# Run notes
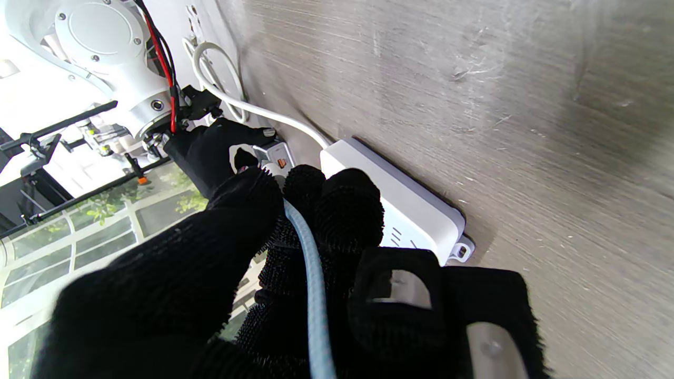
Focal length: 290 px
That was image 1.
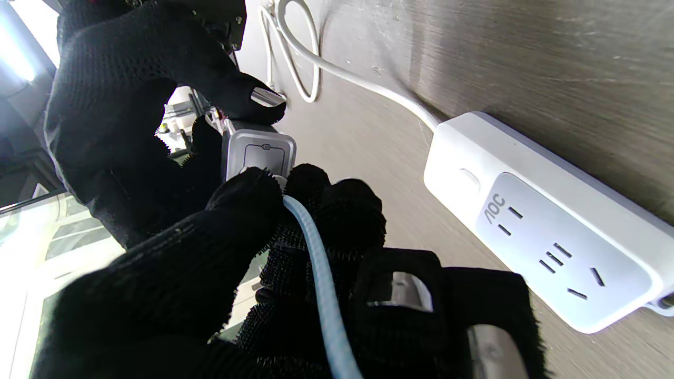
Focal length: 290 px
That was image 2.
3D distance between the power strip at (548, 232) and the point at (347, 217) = 9 centimeters.
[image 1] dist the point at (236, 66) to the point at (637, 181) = 37 centimeters.
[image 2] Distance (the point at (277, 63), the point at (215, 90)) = 38 centimeters.
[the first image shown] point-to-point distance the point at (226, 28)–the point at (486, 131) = 31 centimeters.
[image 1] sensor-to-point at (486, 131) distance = 13 centimeters.
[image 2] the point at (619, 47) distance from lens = 10 centimeters.
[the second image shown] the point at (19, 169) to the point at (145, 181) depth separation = 260 centimeters.
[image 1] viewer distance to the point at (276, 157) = 36 centimeters.
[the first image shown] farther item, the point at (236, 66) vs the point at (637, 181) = The point at (236, 66).
